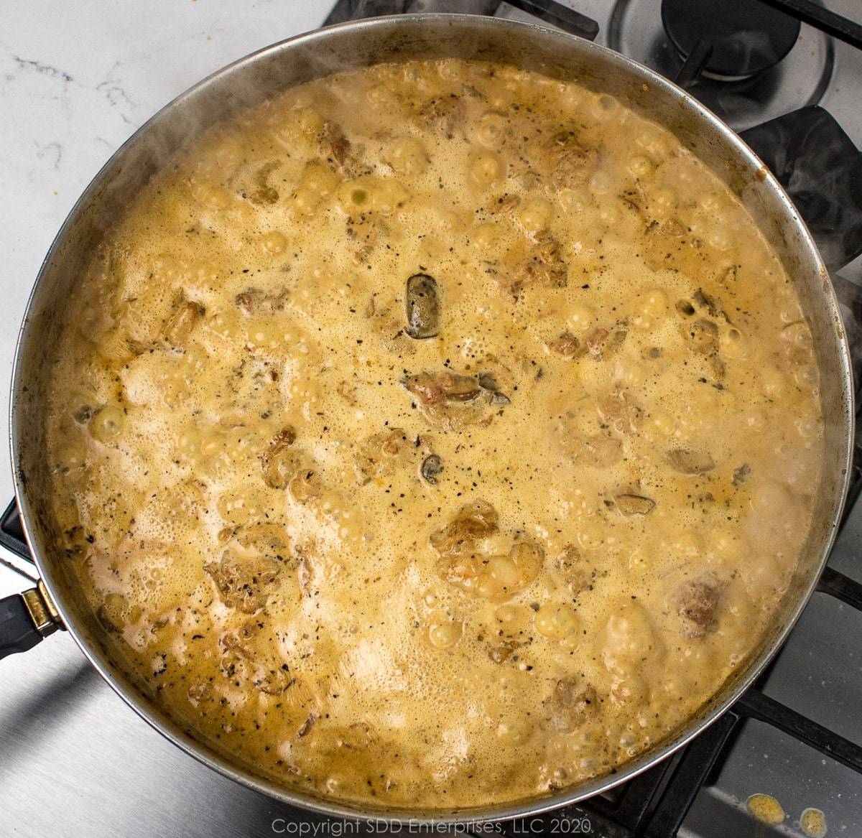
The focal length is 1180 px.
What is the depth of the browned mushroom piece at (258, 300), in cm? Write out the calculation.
Edges: (234, 298), (286, 298)
Actual size ≈ 2.3 cm
Apparent size = 286 - 234 = 52 px
Depth = focal length * actual size / apparent size = 1180 * 2.3 / 52 = 52.2 cm
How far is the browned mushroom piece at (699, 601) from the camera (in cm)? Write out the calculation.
Edges: (681, 584), (704, 634)
Actual size ≈ 2.3 cm
Apparent size = sqrt((704 - 681)^2 + (634 - 584)^2) = 55 px
Depth = focal length * actual size / apparent size = 1180 * 2.3 / 55 = 49.3 cm
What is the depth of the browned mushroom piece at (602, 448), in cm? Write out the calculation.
Edges: (576, 452), (622, 452)
Actual size ≈ 2.0 cm
Apparent size = 622 - 576 = 46 px
Depth = focal length * actual size / apparent size = 1180 * 2.0 / 46 = 51.3 cm
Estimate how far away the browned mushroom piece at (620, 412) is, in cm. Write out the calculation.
Edges: (598, 412), (642, 412)
Actual size ≈ 1.9 cm
Apparent size = 642 - 598 = 44 px
Depth = focal length * actual size / apparent size = 1180 * 1.9 / 44 = 51.0 cm
